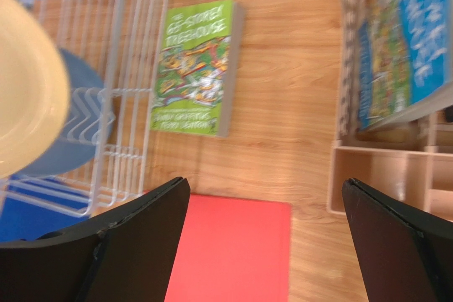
Which horizontal side of the held yellow plate at pixel (24, 94) does the robot's hand occupy in the photo?
right
So in this frame, is the gripper off to the right or the left of the rack at pixel (126, 126)?
right
The rack at pixel (126, 126) is the target. Does the held yellow plate at pixel (24, 94) need to go farther from the camera or closer to it to reach it? Answer with one word.
farther
